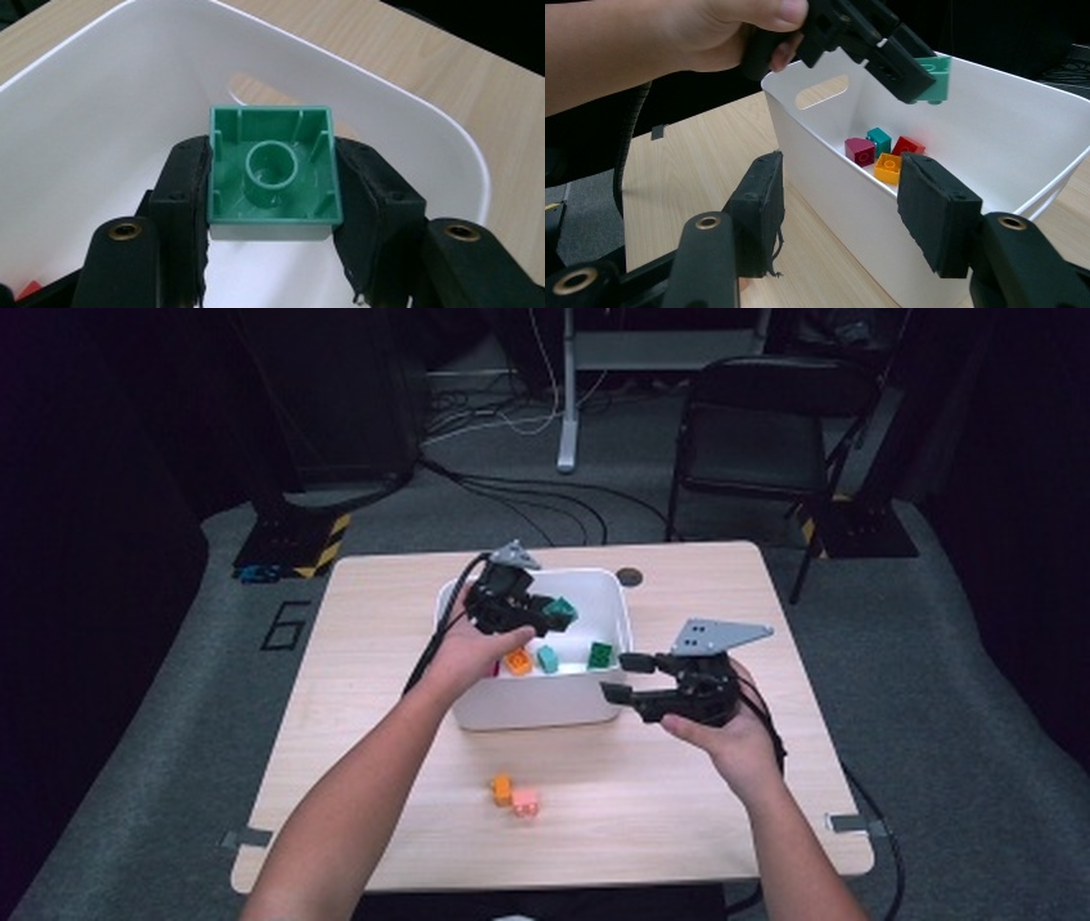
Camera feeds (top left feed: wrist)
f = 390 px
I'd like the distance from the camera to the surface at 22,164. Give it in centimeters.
17.2 centimeters

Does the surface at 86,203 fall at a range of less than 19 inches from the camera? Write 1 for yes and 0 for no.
1

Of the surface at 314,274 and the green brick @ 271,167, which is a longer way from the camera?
The surface at 314,274

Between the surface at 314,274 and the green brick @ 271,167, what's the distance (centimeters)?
19.8 centimeters

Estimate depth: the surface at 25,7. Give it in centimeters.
121.8 centimeters

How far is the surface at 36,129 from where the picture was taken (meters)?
0.170 meters

